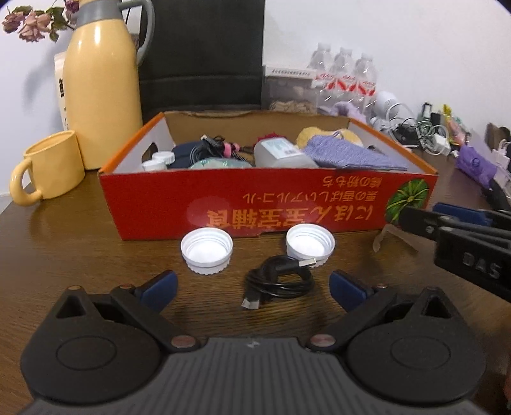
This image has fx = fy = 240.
**Question:** Measure the width of the white cap seen at 307,241 from the image. [centimetres] A rough figure will do.
**Answer:** About 4 cm across.

**Question:** Of the white cap seen at 307,241 and the purple cloth seen at 327,150, which has the smaller depth?
**Answer:** The white cap, by the look of it.

**Question:** Figure out whether the yellow mug or the red cardboard box is nearer the camera.
**Answer:** The red cardboard box is nearer.

